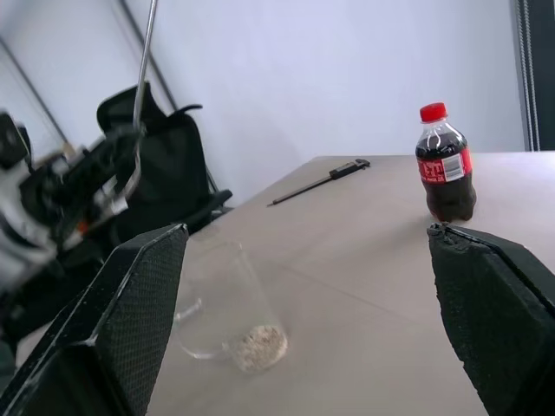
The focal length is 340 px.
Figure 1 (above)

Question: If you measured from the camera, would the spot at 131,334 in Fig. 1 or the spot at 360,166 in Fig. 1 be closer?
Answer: The spot at 131,334 in Fig. 1

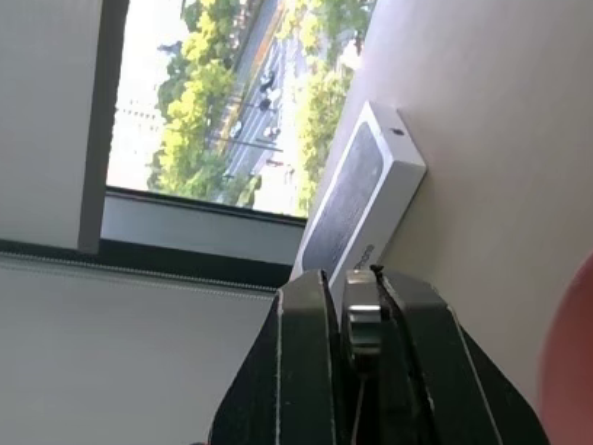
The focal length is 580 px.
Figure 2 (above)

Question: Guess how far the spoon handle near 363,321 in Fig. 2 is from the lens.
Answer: 73 mm

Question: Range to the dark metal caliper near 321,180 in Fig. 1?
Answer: 738 mm

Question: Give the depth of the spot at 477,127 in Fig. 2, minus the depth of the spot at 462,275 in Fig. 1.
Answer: 275 mm

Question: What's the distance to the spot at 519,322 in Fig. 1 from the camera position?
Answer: 61 mm

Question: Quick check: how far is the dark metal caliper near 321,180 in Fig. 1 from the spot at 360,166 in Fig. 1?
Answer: 87 mm

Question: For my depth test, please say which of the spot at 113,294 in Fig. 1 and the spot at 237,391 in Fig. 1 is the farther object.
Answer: The spot at 237,391 in Fig. 1

